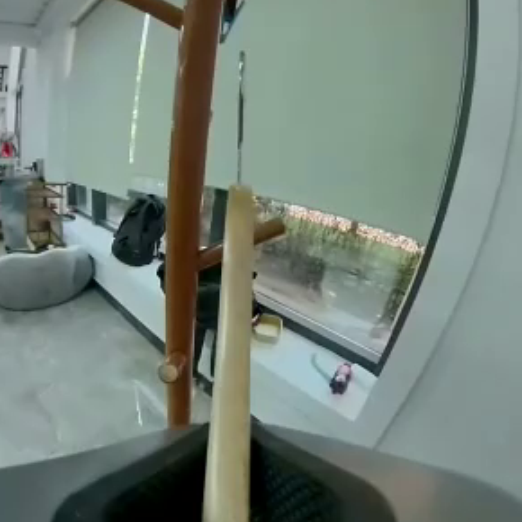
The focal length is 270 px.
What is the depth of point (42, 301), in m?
1.685
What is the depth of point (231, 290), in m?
0.108
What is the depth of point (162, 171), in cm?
149.0
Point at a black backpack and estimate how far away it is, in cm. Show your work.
Location: (143, 225)
Endpoints: (128, 263), (152, 196)
Size in pixels = √((152 - 128)² + (263 - 196)²) = 71 px
True size ≈ 46.0 cm
Distance from the camera = focal length × true size / size in pixels = 270 × 46.0 / 71 = 174.9 cm
